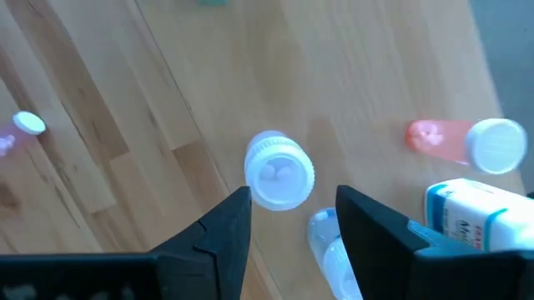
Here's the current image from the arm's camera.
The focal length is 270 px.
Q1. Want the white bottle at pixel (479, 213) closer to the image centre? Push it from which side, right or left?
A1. right

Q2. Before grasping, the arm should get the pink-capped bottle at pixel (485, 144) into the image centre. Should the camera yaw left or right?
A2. right

